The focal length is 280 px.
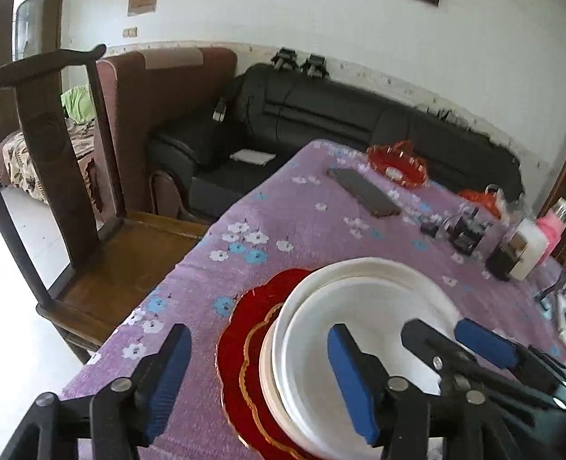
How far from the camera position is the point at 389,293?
202 mm

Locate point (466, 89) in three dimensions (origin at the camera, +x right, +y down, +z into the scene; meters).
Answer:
(1.134, -0.882, 1.280)

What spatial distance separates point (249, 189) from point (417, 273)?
0.996 m

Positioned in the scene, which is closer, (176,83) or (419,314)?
(419,314)

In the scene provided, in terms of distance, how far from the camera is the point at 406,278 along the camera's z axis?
205mm

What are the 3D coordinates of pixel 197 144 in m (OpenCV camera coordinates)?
(-0.382, -0.399, 1.194)

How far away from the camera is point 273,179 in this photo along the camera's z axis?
1.564ft

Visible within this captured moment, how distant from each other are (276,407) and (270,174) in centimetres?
120.3

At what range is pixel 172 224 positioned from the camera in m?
0.767

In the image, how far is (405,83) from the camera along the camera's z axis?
55.43 inches

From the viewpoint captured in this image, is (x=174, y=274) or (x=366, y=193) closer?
(x=174, y=274)

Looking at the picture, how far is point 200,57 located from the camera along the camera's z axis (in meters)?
1.259

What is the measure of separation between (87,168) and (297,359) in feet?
4.556

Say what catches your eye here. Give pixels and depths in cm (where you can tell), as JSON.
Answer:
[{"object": "red scalloped plate", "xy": [243, 350], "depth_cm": 18.5}, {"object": "dark wooden chair", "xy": [48, 168], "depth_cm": 42.7}, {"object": "red glass dish", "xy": [397, 162]}, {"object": "black sofa", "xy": [352, 118], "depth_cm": 140.5}, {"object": "dark phone", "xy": [365, 191], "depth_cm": 52.5}, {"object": "white plates", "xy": [356, 313], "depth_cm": 19.9}]

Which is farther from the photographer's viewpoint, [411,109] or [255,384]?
[411,109]

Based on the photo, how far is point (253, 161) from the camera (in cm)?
137.0

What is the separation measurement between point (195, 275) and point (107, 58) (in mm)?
1089

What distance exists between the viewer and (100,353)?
186 millimetres
